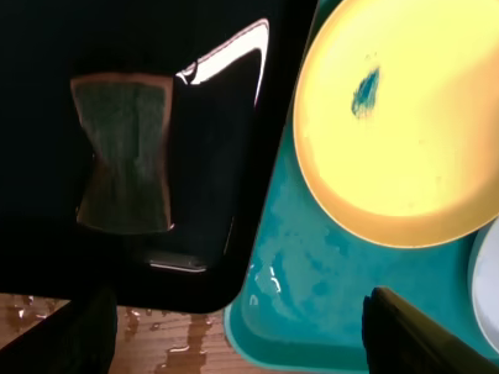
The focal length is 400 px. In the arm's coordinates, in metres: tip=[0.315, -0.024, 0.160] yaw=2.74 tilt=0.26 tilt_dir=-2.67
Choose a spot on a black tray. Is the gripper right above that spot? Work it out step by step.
Black tray: at (83, 6)
Where the gripper would land: (196, 150)
Gap right in the picture ~ -0.062 m
Gap up in the picture ~ 0.084 m
Picture right, in the arm's axes = (cos(yaw), sin(yaw)) = (cos(2.74), sin(2.74)) = (-0.920, 0.391)
Picture up, in the arm's axes = (-sin(yaw), cos(yaw)) = (-0.391, -0.920)
Move = gap right * picture right + gap up * picture up = -0.062 * (-0.920, 0.391) + 0.084 * (-0.391, -0.920) = (0.024, -0.102) m
Target = tip + move = (0.315, -0.024) + (0.024, -0.102) = (0.339, -0.126) m
Length of the move = sqrt(0.024**2 + (-0.102)**2) = 0.105 m
Lined up (within 0.02 m)? 0.105 >= 0.02, so no
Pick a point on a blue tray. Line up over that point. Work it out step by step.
Blue tray: at (294, 314)
Where the gripper would land: (196, 150)
Gap right in the picture ~ 0.070 m
Gap up in the picture ~ -0.130 m
Picture right, in the arm's axes = (cos(yaw), sin(yaw)) = (cos(2.74), sin(2.74)) = (-0.920, 0.391)
Picture up, in the arm's axes = (-sin(yaw), cos(yaw)) = (-0.391, -0.920)
Move = gap right * picture right + gap up * picture up = 0.070 * (-0.920, 0.391) + (-0.130) * (-0.391, -0.920) = (-0.014, 0.147) m
Target = tip + move = (0.315, -0.024) + (-0.014, 0.147) = (0.301, 0.123) m
Length of the move = sqrt((-0.014)**2 + 0.147**2) = 0.148 m
Lined up already (within 0.02 m)? 0.148 >= 0.02, so no
